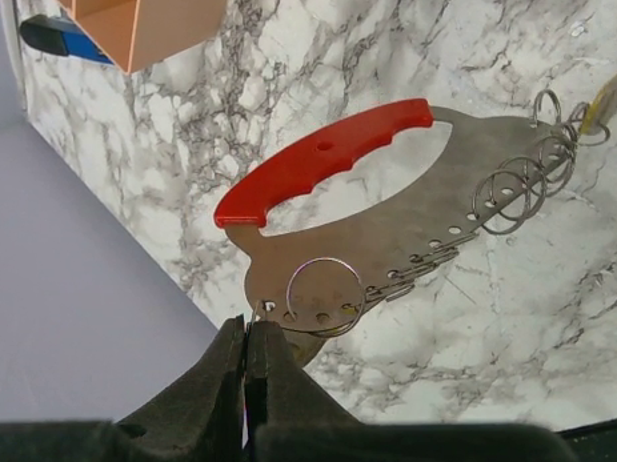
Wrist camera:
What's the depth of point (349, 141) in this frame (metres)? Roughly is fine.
0.21 m.
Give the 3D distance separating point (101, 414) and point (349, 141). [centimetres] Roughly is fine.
60 cm.
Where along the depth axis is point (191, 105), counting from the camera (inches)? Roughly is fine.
20 in.
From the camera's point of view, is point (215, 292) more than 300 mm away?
Yes.
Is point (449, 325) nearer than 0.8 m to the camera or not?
Yes.
